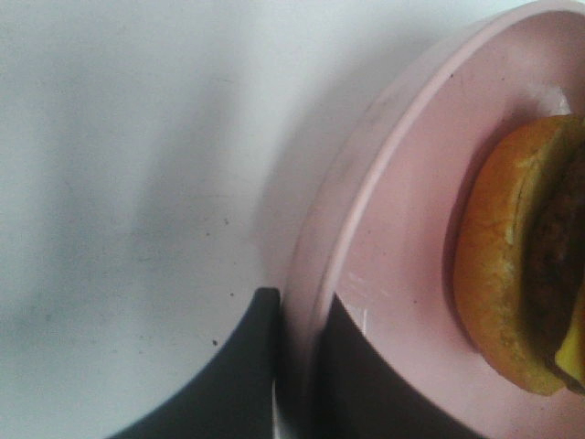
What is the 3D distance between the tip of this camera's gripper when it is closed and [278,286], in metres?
0.037

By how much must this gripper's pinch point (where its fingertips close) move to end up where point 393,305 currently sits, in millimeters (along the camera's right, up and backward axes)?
(32, -1, -25)

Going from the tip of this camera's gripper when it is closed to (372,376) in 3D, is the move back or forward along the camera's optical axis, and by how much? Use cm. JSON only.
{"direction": "back", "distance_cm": 4.2}

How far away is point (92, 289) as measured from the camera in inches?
4.84

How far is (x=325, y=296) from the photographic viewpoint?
94mm

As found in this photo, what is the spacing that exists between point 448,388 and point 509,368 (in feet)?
0.079

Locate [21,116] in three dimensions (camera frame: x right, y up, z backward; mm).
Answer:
(-64, 20, -109)

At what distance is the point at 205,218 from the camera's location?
5.48 inches

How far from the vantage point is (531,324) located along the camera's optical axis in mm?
144

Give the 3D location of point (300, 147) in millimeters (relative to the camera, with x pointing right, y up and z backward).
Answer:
(3, 19, -156)

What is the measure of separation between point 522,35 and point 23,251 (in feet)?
0.503

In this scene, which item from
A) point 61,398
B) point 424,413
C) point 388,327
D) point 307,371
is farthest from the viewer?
point 388,327

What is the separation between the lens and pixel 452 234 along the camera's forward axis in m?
0.157

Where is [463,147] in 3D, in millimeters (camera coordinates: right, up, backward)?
(56, 18, -151)

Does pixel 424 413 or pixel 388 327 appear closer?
pixel 424 413

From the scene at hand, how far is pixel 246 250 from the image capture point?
148 millimetres

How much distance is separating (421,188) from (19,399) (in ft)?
0.412

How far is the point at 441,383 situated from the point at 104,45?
151 mm

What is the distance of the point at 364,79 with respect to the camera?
16.8cm

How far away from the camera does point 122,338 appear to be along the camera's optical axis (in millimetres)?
129

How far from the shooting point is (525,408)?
0.180m

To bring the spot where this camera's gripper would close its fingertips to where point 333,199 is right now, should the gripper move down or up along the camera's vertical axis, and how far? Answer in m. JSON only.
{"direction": "up", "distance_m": 0.032}

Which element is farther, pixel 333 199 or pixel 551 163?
pixel 551 163

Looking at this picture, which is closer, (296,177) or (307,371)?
(307,371)

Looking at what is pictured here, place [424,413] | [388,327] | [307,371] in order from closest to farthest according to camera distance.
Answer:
[424,413], [307,371], [388,327]

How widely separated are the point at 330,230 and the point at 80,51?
3.01 inches

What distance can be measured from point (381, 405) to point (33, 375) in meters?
0.094
